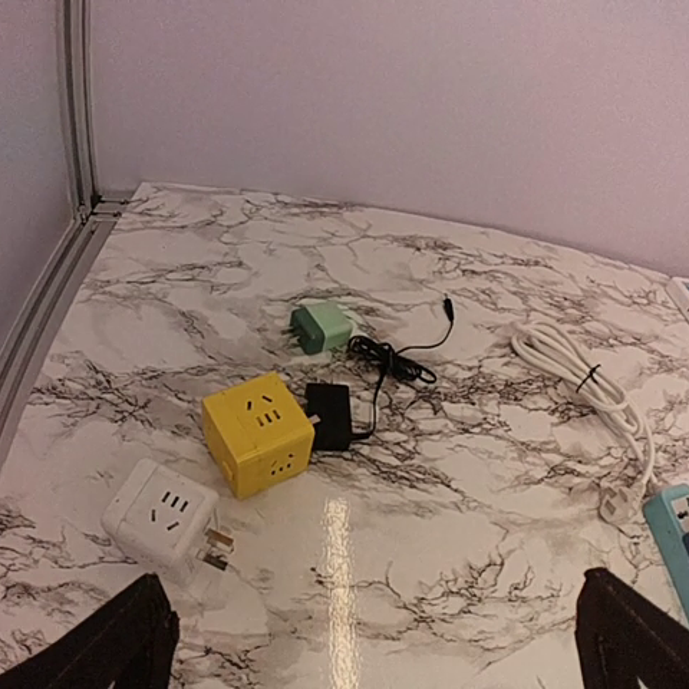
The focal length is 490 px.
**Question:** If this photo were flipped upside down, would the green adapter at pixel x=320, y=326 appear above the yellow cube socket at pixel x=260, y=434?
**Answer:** no

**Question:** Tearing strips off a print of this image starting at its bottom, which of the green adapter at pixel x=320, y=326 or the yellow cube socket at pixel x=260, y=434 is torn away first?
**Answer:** the yellow cube socket

